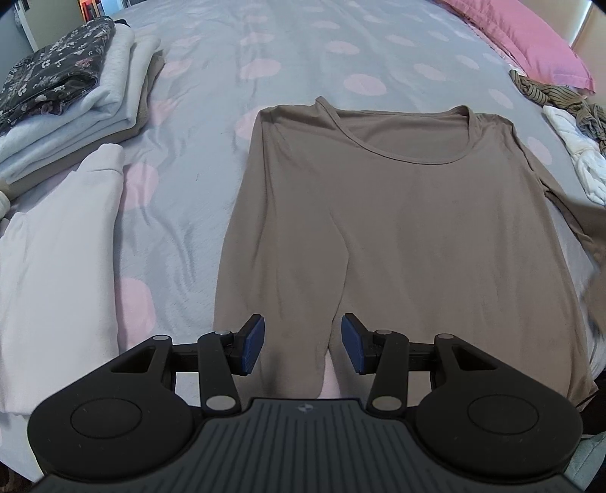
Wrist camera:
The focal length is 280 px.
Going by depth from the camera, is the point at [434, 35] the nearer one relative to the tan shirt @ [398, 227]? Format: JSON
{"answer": false}

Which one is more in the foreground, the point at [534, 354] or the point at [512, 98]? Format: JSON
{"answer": "point at [534, 354]"}

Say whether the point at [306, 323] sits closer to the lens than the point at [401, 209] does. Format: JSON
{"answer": true}

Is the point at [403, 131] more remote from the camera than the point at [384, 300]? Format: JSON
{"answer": true}

